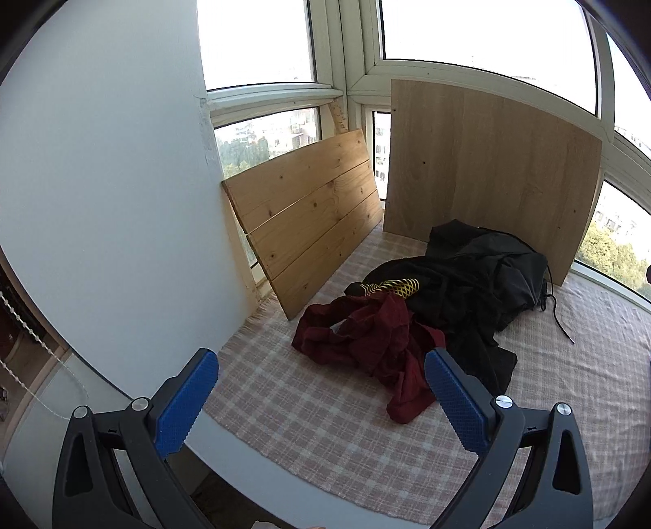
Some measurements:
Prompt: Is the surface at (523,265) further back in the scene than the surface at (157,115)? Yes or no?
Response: yes

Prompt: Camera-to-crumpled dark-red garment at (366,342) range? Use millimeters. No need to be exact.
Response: 340 millimeters

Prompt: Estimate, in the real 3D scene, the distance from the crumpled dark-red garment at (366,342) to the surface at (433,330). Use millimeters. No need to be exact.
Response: 113 millimeters

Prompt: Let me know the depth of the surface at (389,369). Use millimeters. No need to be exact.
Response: 331 millimeters

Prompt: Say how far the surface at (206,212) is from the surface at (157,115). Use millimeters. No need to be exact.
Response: 157 millimeters

